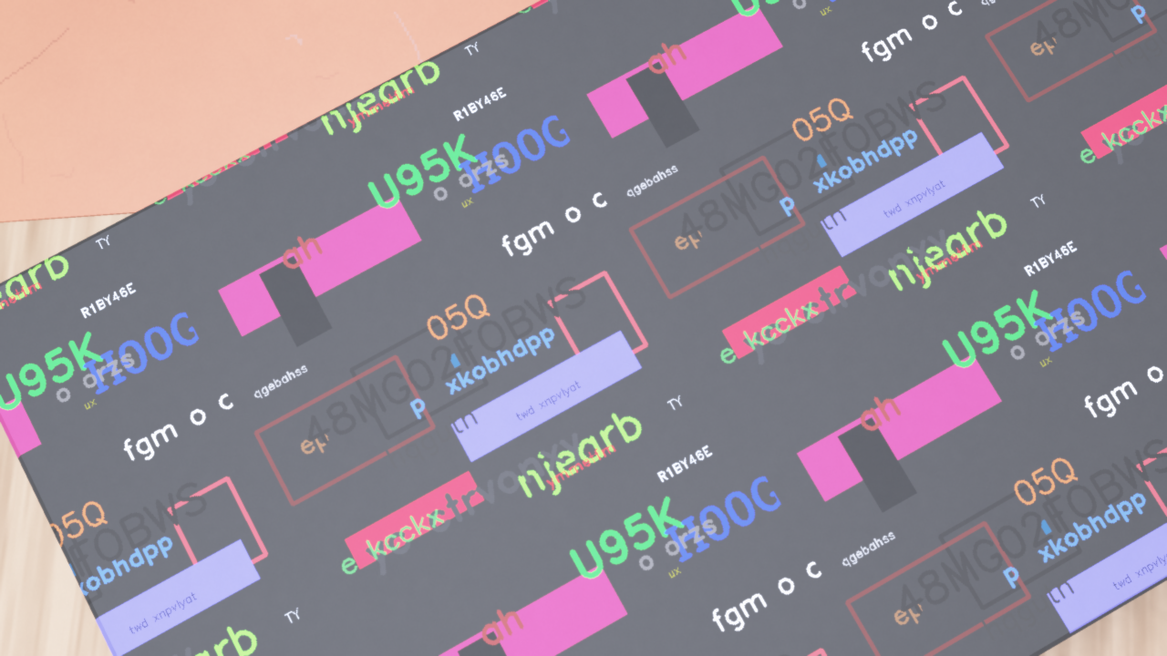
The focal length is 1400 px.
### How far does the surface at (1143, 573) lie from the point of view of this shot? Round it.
0.19 m

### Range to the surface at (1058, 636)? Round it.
0.19 m

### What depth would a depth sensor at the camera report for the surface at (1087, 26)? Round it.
0.21 m

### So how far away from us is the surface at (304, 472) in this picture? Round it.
0.20 m

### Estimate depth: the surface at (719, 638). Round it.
0.19 m

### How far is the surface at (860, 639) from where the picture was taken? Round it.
0.19 m

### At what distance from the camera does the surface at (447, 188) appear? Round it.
0.20 m

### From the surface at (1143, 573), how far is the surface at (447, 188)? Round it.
0.11 m

